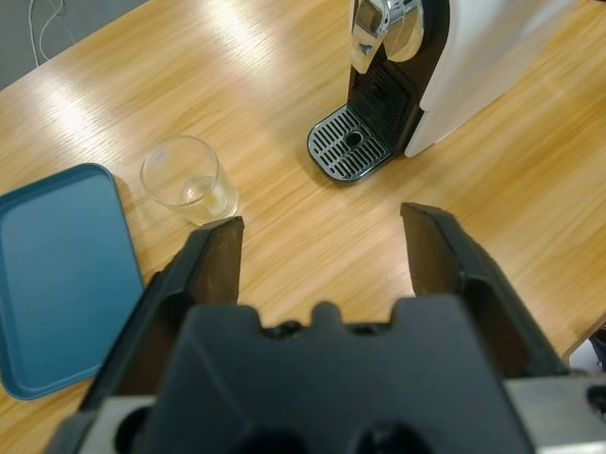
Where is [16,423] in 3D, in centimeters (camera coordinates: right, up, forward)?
(-30.5, -20.9, 31.2)

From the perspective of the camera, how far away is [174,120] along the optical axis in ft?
1.318

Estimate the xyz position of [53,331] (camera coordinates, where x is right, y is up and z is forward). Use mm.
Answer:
(-275, -115, 338)

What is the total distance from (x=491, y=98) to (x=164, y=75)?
41.7 cm

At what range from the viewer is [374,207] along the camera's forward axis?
356 millimetres

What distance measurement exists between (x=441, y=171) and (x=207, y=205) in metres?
0.273

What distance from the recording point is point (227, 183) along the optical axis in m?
0.330

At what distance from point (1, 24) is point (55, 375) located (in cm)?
207.2

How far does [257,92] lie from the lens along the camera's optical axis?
406 mm

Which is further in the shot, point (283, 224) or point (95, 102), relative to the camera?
point (95, 102)

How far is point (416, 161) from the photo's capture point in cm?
36.8

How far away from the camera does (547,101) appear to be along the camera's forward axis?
0.379 meters

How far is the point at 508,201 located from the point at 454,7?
25.4cm

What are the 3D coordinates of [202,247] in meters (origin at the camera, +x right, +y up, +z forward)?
(-0.029, -0.006, 0.089)

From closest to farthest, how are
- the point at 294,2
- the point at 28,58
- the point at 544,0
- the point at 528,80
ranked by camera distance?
the point at 544,0
the point at 528,80
the point at 294,2
the point at 28,58

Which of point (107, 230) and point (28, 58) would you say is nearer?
point (107, 230)

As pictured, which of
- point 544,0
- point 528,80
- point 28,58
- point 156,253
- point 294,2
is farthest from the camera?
point 28,58

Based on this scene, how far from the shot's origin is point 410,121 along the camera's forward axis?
0.288 m

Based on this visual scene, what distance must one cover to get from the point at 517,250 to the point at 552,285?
0.169ft

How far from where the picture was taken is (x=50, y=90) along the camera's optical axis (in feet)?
1.395

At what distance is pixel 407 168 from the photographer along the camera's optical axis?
366mm

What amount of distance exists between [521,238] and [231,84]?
0.405 meters

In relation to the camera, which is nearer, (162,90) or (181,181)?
(181,181)
